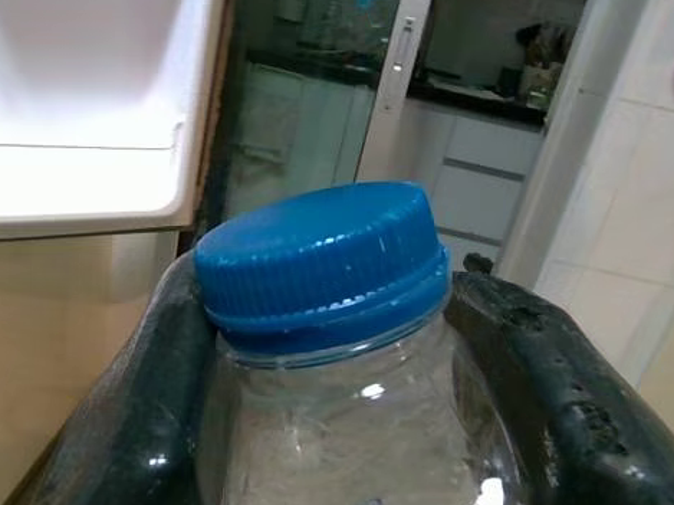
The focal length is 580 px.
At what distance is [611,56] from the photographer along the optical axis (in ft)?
3.003

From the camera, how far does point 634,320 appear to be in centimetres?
98.7

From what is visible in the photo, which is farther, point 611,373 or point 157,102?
point 157,102

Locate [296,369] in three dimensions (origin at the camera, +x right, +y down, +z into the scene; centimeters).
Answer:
(-0.5, 1.4, 7.1)

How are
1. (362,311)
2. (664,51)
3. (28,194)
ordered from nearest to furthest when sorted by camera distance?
(362,311)
(28,194)
(664,51)

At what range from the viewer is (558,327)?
0.072 m

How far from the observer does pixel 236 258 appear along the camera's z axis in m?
0.068

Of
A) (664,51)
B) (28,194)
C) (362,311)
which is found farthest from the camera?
(664,51)

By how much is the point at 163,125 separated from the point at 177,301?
1.514 ft

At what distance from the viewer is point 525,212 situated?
3.558 ft

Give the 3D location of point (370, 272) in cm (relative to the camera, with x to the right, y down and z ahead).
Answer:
(0.4, 0.2, 6.6)

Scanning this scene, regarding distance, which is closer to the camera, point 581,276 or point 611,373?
point 611,373

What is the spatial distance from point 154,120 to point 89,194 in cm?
9.0

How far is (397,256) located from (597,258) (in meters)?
0.979

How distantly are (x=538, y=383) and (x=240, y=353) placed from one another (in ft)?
0.114

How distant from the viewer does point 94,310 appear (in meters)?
0.983

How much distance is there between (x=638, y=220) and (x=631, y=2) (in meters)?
0.330

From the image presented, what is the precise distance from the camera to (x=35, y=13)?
16.45 inches

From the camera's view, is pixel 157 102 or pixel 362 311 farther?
pixel 157 102

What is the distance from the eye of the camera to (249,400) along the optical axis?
74 mm

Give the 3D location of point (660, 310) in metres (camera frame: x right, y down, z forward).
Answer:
(0.520, 0.092, 0.979)

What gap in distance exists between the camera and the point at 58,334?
0.895m
